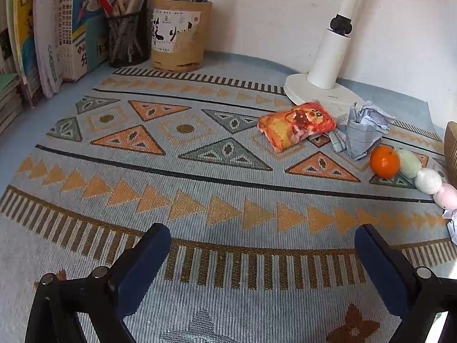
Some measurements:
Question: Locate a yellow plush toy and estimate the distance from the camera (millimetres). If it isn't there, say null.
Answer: null

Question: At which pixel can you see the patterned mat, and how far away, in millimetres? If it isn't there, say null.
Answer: (209, 187), 172 mm

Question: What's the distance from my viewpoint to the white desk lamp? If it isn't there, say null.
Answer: 323 mm.

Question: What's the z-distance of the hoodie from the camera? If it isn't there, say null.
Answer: null

